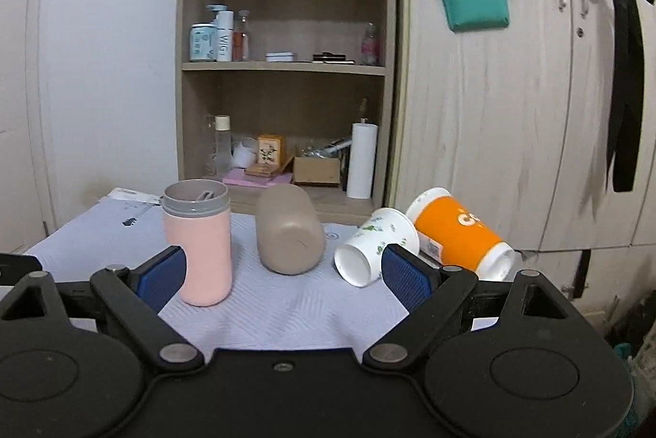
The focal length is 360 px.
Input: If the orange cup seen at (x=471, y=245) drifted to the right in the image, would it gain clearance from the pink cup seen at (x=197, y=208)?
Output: yes
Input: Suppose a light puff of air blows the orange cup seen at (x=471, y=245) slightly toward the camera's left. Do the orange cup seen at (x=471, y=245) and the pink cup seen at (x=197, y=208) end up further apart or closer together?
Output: closer together
